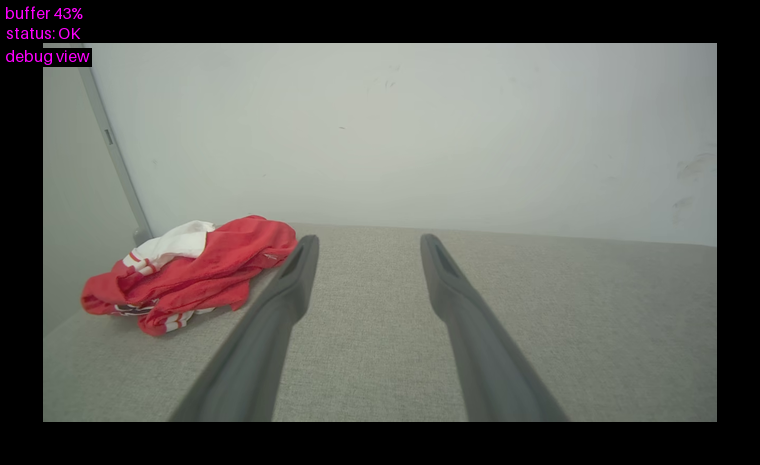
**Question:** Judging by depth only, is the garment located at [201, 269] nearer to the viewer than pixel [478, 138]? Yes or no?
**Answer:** yes

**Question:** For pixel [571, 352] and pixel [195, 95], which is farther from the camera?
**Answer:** pixel [195, 95]

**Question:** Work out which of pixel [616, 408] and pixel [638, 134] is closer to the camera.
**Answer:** pixel [616, 408]

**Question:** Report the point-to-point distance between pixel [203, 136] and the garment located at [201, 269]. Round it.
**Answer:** 52 centimeters

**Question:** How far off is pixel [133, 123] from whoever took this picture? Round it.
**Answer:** 63 centimeters

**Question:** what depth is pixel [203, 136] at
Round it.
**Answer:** 63 centimeters

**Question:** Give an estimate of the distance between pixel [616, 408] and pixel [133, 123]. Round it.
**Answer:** 101 centimeters

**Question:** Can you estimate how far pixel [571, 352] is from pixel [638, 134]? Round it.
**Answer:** 61 centimeters

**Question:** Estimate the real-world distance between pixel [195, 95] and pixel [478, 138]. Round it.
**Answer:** 67 centimeters

